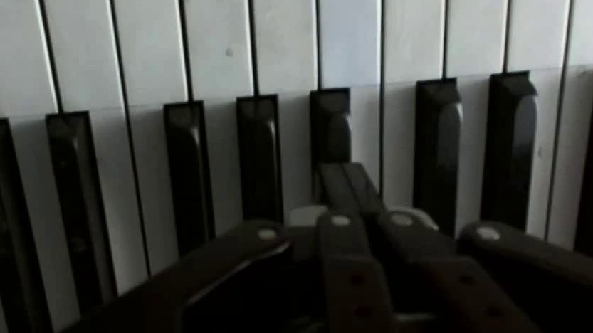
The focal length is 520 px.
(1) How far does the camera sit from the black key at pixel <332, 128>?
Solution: 192 millimetres
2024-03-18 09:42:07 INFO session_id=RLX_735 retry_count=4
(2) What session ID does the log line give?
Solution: RLX_735
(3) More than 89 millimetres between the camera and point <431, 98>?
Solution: Yes
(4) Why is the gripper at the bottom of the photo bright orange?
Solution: It isn't orange; the gripper is dark, close to black.
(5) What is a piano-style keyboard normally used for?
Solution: It is normally used for playing music by pressing its keys.
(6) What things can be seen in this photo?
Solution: A row of black and white piano-style keys and a dark robot gripper in front of them.
